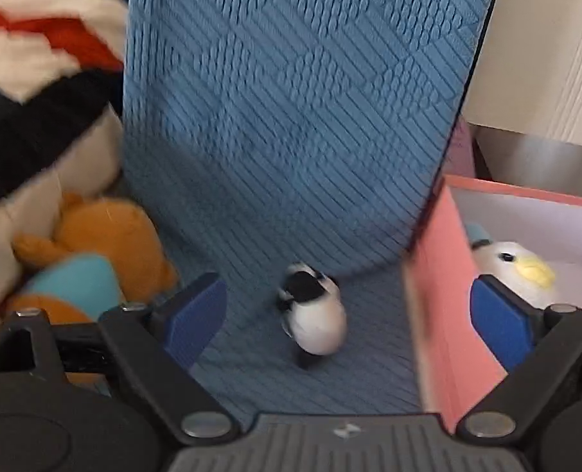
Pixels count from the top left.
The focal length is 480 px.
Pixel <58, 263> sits 40.3 centimetres from the camera.
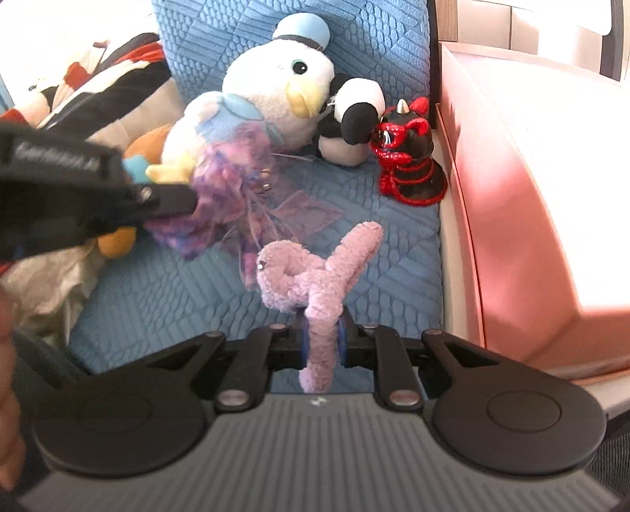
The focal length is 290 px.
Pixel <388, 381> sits 6.6 centimetres from the camera.
